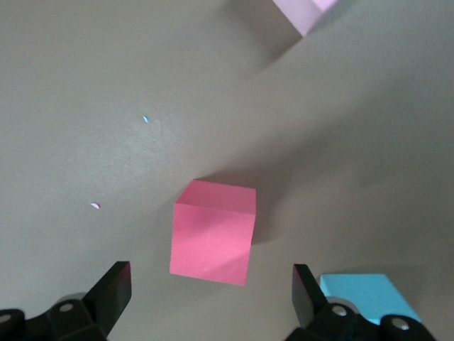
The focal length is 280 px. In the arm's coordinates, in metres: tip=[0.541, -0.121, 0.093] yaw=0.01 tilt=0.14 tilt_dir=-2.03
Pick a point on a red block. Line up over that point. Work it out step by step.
Red block: at (213, 231)
Spot straight below the gripper: (218, 247)
Error right in the picture ~ -0.004 m
Error up in the picture ~ 0.012 m
Picture right, in the arm's axes = (cos(yaw), sin(yaw)) = (cos(0.01), sin(0.01)) = (1.000, 0.010)
Picture up, in the arm's axes = (-sin(yaw), cos(yaw)) = (-0.010, 1.000)
Move = error right * picture right + error up * picture up = -0.004 * (1.000, 0.010) + 0.012 * (-0.010, 1.000) = (-0.004, 0.012) m
Target = tip + move = (0.541, -0.121) + (-0.004, 0.012) = (0.537, -0.109) m
Length of the move = sqrt((-0.004)**2 + 0.012**2) = 0.013 m
Lined up to begin with (within 0.02 m)? 0.013 < 0.02, so yes
